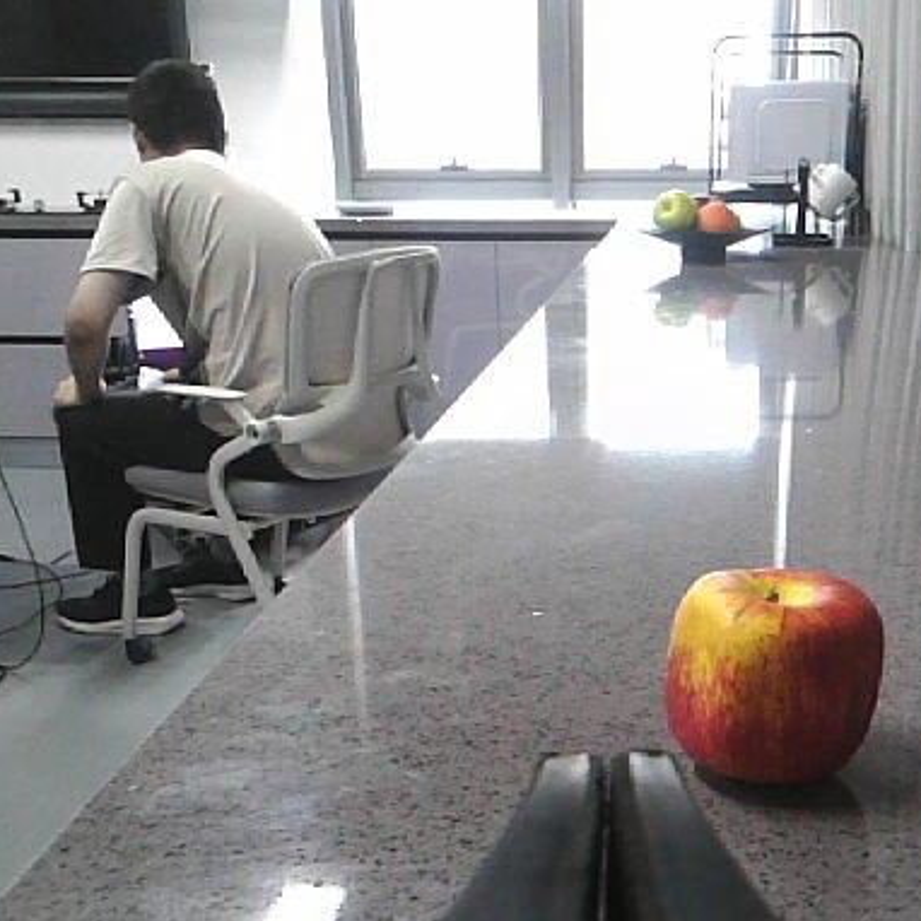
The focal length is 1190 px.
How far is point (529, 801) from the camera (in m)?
0.11
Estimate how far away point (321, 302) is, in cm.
222.1
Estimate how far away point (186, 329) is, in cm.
240.8
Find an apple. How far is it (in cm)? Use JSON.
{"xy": [772, 644], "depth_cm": 36.5}
